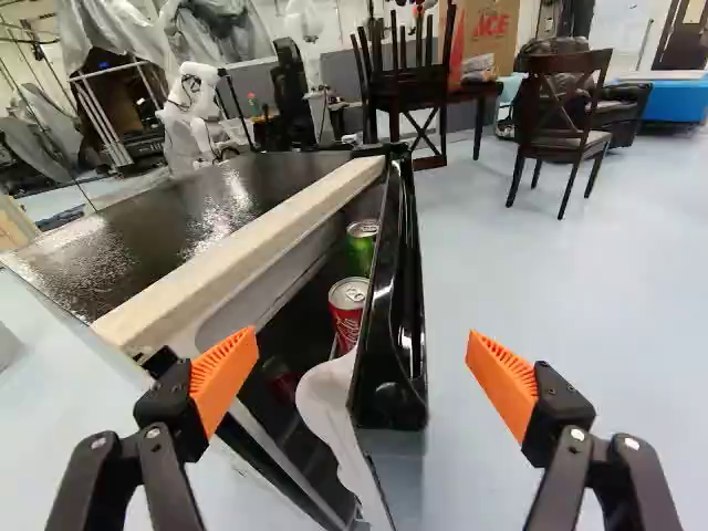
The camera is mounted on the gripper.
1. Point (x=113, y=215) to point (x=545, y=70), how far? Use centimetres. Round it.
Approximately 199 centimeters.
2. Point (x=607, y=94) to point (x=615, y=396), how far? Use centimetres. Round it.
Approximately 298 centimeters.
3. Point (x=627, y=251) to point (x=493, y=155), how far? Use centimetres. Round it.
Approximately 202 centimeters.
